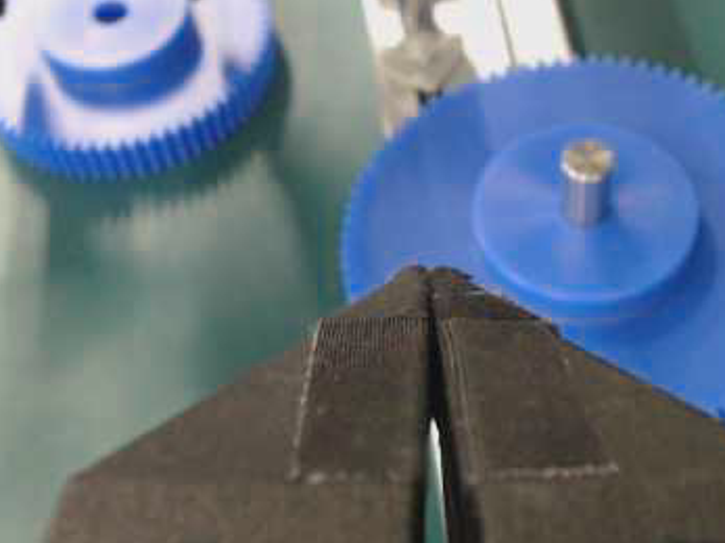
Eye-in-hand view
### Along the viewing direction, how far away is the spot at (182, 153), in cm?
42.3 centimeters

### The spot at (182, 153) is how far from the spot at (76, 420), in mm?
94 millimeters

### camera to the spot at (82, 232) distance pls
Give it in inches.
16.3 inches

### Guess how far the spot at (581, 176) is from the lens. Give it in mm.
309 millimeters

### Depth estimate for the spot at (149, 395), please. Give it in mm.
378 millimeters

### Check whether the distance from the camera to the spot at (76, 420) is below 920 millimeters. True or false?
true

